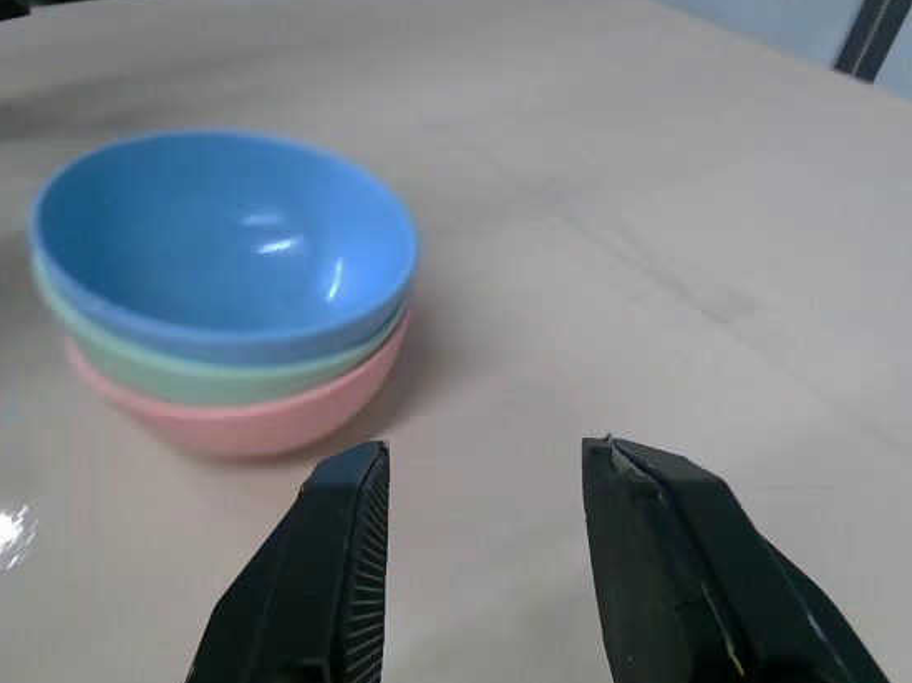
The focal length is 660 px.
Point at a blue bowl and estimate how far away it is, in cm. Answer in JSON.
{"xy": [294, 252], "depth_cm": 28.4}
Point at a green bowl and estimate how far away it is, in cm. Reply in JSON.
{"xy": [176, 380], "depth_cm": 20.0}
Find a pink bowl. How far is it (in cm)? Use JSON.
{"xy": [279, 426], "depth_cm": 21.8}
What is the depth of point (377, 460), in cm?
8.9
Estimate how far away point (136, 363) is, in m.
0.20
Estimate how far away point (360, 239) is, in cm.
27.0
